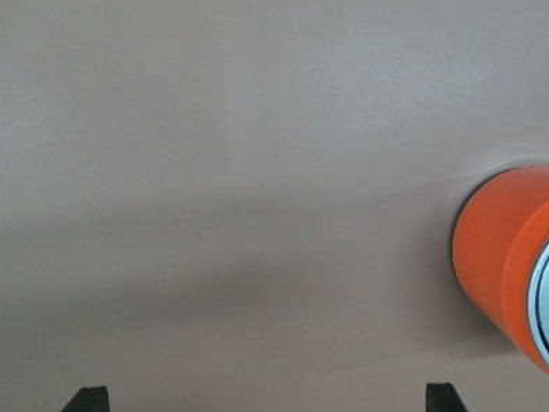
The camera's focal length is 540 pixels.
Q: Give me the range from the camera to the spot at column 412, row 333.
A: 62.4 centimetres.
Q: Is the spot at column 398, row 396 set back farther from the camera than the spot at column 512, row 262? Answer yes or no.
A: Yes.
Q: i need the depth for the spot at column 334, row 183
A: 60.4 centimetres.
